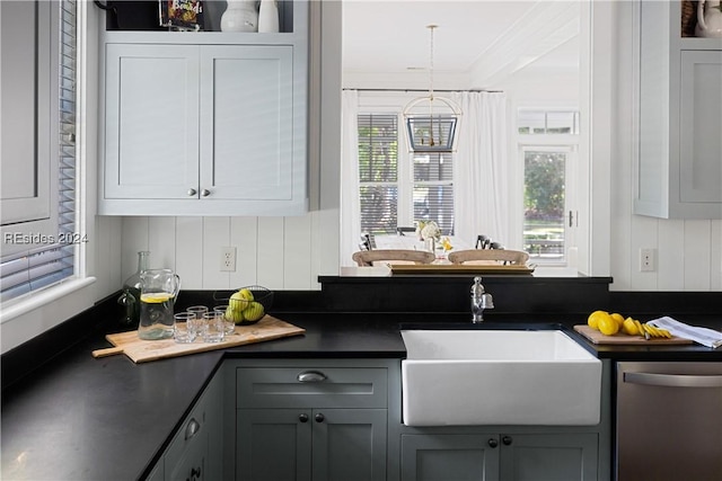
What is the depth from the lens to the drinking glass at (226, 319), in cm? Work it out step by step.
Opposite edges: (219, 305), (232, 334)
Actual size across the line of sight ~ 11.3 cm
Size in pixels = sqrt((232 - 219)**2 + (334 - 305)**2) = 32 px
Focal length ~ 660 px
Depth = focal length * actual size / size in pixels = 660 * 11.3 / 32 = 233.1 cm
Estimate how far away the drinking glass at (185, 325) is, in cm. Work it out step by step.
Opposite edges: (185, 312), (185, 343)
Actual size across the line of sight ~ 10.4 cm
Size in pixels = 343 - 312 = 31 px
Depth = focal length * actual size / size in pixels = 660 * 10.4 / 31 = 221.4 cm
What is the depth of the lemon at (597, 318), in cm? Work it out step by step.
Opposite edges: (603, 310), (590, 328)
Actual size across the line of sight ~ 7.7 cm
Size in pixels = sqrt((603 - 590)**2 + (328 - 310)**2) = 22 px
Depth = focal length * actual size / size in pixels = 660 * 7.7 / 22 = 231.0 cm
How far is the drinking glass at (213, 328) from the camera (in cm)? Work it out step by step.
Opposite edges: (213, 310), (213, 342)
Actual size across the line of sight ~ 10.8 cm
Size in pixels = 342 - 310 = 32 px
Depth = focal length * actual size / size in pixels = 660 * 10.8 / 32 = 222.8 cm
